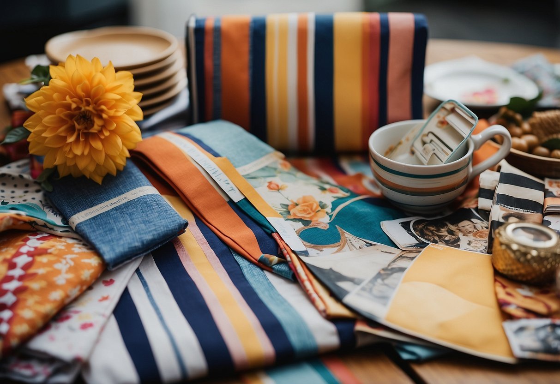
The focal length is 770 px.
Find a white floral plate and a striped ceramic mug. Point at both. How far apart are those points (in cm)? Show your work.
White floral plate: at (476, 83), depth ≈ 91.5 cm
Striped ceramic mug: at (428, 177), depth ≈ 67.0 cm
Gap in the image plane ≈ 15.6 cm
Depth gap = 91.5 - 67.0 = 24.5 cm
Total distance = √(gap in the image plane² + depth gap²) = √(15.6² + 24.5²) = 29.0 cm
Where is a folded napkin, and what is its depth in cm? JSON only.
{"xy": [211, 200], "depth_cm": 69.5}
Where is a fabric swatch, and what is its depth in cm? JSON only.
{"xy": [308, 76], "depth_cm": 79.7}
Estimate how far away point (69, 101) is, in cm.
66.1
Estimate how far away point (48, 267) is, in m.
0.60
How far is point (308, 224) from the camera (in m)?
0.68
